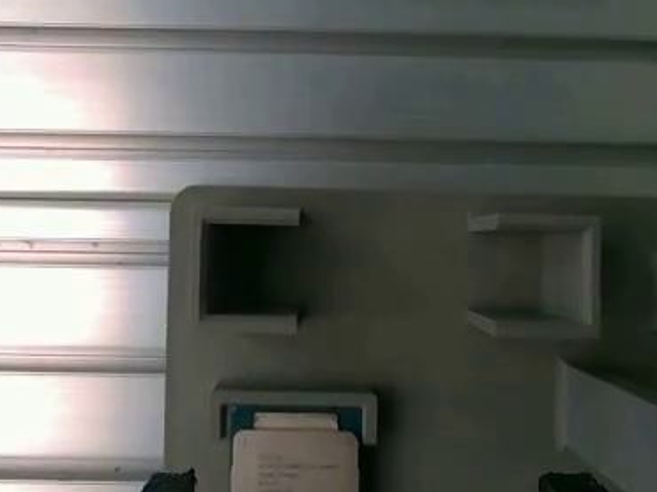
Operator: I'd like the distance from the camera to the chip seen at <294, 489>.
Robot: ~0.239 m
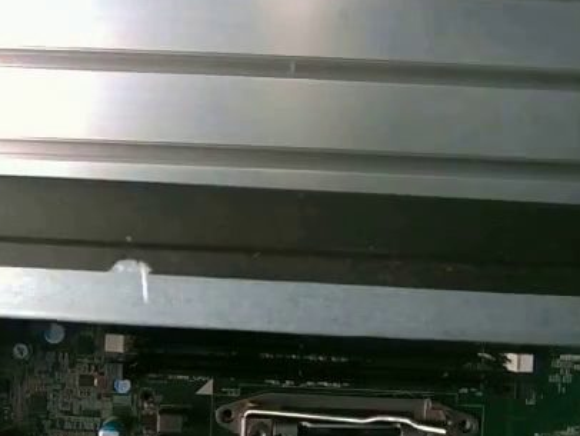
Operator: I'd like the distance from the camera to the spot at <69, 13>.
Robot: ~0.244 m
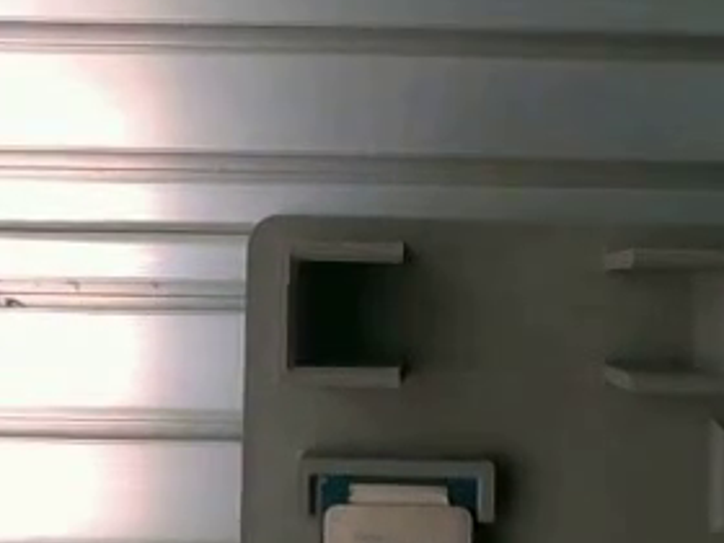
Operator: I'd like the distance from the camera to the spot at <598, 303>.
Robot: ~0.304 m
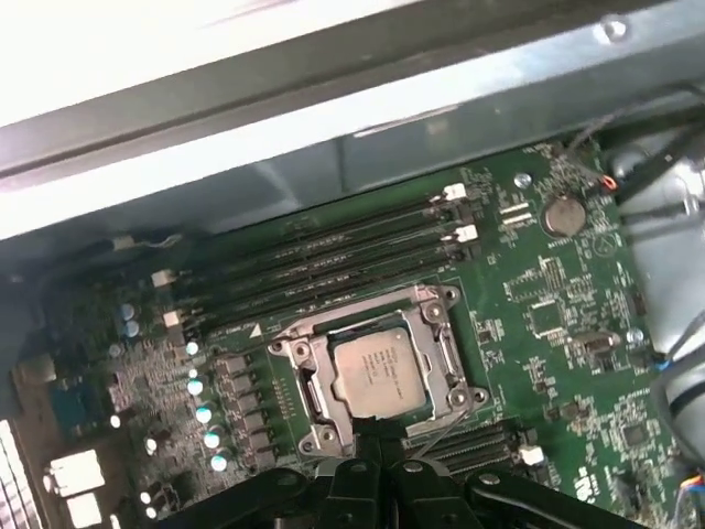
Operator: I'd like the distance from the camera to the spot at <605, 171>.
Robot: ~0.226 m
